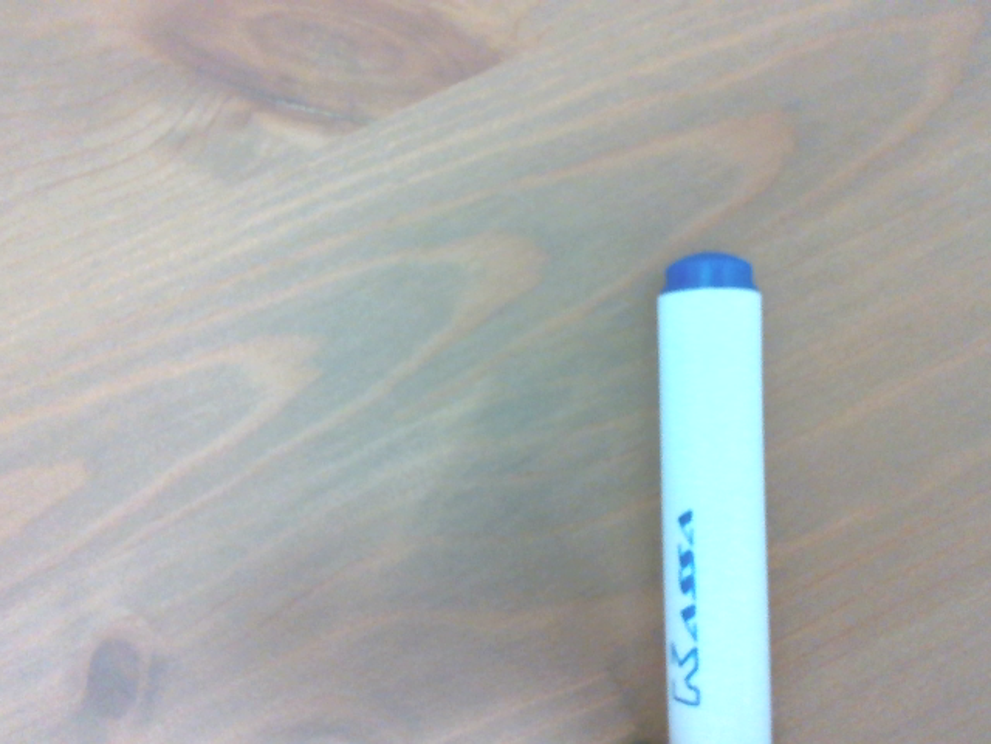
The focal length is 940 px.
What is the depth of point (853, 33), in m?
0.155
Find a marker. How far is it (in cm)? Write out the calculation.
Pixel: (713, 512)
Edges: (662, 499), (766, 496)
Apparent span = √((766 − 662)² + (499 − 496)²) = 104 px
True span ≈ 1.4 cm
Distance from the camera = focal length × true span / apparent span = 940 × 1.4 / 104 = 12.7 cm
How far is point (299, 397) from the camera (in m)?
0.147
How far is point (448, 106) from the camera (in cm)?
15.2
